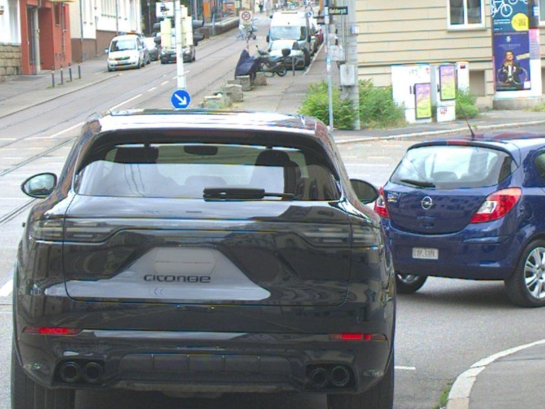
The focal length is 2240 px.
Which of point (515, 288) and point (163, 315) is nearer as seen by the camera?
point (163, 315)

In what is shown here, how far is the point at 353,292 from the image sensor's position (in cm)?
1058

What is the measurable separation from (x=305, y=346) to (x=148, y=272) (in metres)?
0.85

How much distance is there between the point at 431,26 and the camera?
6807 centimetres

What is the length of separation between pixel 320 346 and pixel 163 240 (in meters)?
0.90

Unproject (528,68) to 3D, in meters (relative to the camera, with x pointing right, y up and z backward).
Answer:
(7.26, 3.84, -63.80)

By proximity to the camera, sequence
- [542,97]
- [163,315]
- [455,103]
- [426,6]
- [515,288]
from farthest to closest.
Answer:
[426,6] > [542,97] > [455,103] > [515,288] > [163,315]

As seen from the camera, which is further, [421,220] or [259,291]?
[421,220]

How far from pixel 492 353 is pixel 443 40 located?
52414mm

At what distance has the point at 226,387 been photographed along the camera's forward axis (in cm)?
1066

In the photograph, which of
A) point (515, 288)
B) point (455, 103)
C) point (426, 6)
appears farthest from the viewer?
point (426, 6)

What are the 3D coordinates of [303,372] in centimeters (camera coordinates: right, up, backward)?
(15, -78, -1060)

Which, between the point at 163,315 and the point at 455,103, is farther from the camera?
the point at 455,103

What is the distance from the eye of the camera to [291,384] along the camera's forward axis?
1057cm

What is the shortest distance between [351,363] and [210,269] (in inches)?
31.1

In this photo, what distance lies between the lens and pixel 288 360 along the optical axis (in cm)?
1056

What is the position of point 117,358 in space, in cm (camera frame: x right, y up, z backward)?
(-73, -72, -1053)

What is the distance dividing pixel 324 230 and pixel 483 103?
48537 millimetres

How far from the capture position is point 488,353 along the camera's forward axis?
53.1ft

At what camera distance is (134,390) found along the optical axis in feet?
35.2

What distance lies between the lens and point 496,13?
68.6m

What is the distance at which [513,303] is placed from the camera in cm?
1972

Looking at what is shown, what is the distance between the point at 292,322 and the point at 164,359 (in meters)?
0.63
